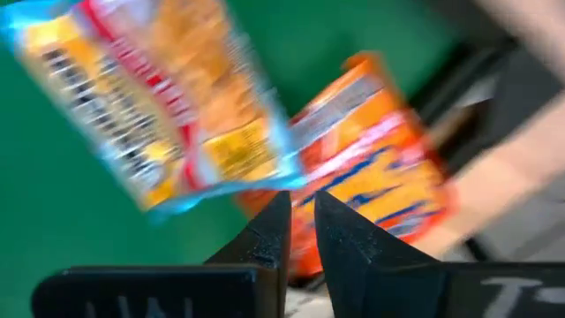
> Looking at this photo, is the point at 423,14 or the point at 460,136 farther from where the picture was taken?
point at 460,136
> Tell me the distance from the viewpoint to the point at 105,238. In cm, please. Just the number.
27.1
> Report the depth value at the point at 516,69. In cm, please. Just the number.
17.2
